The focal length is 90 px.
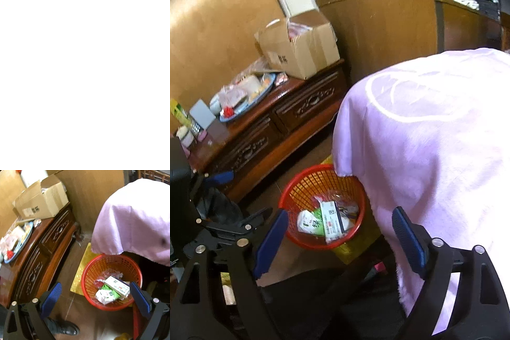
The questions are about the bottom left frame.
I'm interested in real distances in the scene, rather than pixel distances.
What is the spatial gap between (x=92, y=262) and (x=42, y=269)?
0.327 meters

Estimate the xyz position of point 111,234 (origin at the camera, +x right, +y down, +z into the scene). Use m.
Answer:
(0.080, -0.064, 0.254)

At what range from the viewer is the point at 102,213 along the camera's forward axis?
25.8cm

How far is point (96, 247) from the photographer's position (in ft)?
1.160

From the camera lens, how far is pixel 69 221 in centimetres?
62.5

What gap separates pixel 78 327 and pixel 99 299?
1.390 ft

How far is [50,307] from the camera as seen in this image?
76 mm

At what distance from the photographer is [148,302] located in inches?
2.22

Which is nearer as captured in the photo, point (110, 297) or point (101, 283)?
point (110, 297)

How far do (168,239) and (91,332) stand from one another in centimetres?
68.1

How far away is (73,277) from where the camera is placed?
689 mm

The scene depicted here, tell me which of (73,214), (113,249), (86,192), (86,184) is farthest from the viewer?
(73,214)

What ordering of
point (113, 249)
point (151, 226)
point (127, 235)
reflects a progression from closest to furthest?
1. point (151, 226)
2. point (127, 235)
3. point (113, 249)

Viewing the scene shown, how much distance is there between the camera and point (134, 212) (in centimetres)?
18.0

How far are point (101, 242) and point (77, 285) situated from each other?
301mm

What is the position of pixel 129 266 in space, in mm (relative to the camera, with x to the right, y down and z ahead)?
(172, 43, 302)

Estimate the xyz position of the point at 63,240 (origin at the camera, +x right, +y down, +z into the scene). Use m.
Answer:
(-0.157, -0.101, 0.607)

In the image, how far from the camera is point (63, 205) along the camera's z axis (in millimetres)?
493

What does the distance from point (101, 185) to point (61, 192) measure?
0.251 metres

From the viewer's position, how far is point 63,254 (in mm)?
626

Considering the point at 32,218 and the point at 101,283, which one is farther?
the point at 32,218

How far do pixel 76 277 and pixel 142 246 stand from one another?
402 millimetres
